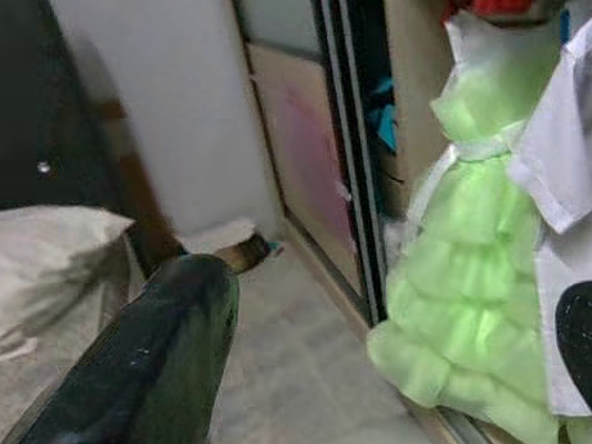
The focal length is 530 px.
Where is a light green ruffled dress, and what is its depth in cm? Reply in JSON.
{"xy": [457, 345], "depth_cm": 82.7}
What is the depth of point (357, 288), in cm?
127.9
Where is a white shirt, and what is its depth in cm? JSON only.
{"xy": [565, 162], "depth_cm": 56.8}
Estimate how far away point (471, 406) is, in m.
0.828
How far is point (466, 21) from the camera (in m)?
0.716
